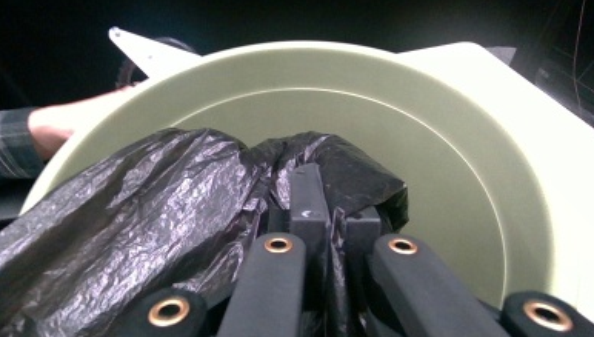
> What's the depth of the surface at (590, 168) in this frame (m)? Leave out the unit.
0.393
> Out of the surface at (570, 283) and the surface at (220, 114), which is closer in?
surface at (570, 283)
> Is the camera closer to the surface at (206, 33) than to the surface at (460, 99)?
nope
> How far does the camera sit from the surface at (194, 0) (m)? Leave out the unit.
1.019
> Given 0.2m, is the surface at (456, 60) nearer the camera than that?
nope
